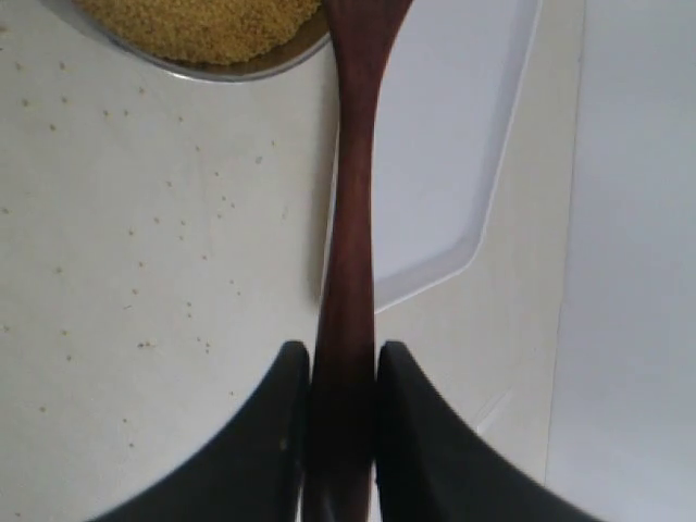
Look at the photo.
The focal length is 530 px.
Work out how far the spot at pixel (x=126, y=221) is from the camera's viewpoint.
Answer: approx. 229 mm
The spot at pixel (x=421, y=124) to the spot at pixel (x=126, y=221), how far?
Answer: approx. 204 mm
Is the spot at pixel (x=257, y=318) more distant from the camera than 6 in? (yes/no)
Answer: yes
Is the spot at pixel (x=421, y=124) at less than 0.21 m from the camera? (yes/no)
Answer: no
